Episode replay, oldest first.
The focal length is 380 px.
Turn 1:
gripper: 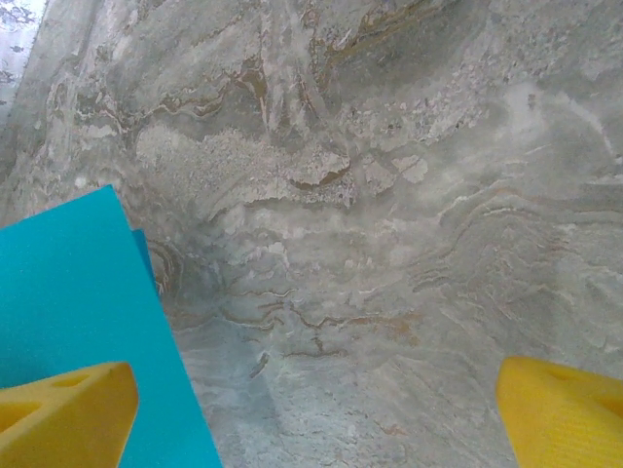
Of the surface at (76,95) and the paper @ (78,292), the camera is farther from the surface at (76,95).
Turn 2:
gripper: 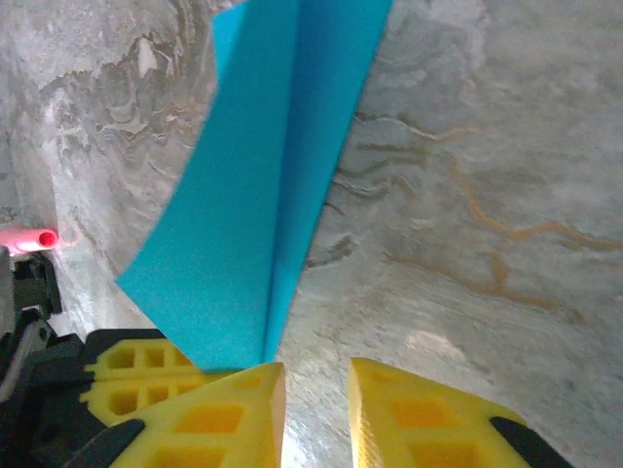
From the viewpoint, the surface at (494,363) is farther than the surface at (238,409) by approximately 0.9 inches.
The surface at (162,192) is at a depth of 8.2 inches.
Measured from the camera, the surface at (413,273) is 4.1 inches away.
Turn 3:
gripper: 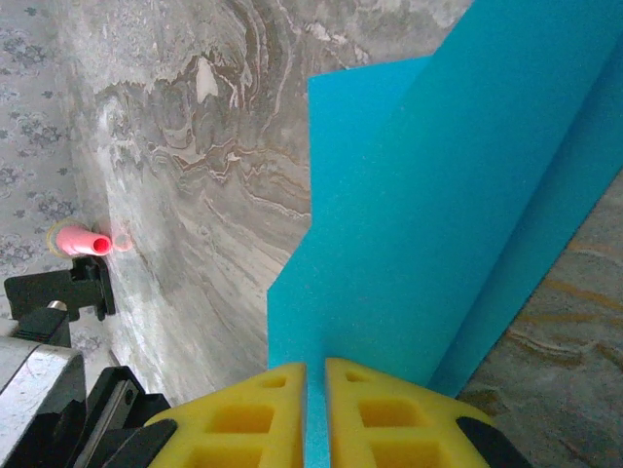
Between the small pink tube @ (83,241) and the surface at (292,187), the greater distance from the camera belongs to the small pink tube @ (83,241).
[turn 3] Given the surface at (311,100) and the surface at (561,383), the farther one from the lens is the surface at (311,100).
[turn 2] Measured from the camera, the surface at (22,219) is 22.9 inches away.
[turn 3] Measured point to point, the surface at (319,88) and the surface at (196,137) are 3.8 inches apart.
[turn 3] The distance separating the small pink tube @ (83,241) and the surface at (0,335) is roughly 14.9 inches.
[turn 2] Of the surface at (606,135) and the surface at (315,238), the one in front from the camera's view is the surface at (606,135).
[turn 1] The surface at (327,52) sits 7.6 inches from the camera.
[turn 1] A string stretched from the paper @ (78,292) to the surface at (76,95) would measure 13.1 inches.
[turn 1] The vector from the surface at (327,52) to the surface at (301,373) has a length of 6.8 inches.
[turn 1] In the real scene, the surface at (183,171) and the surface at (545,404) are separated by 10.4 inches, point to point.
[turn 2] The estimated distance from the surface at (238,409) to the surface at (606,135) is 3.3 inches.
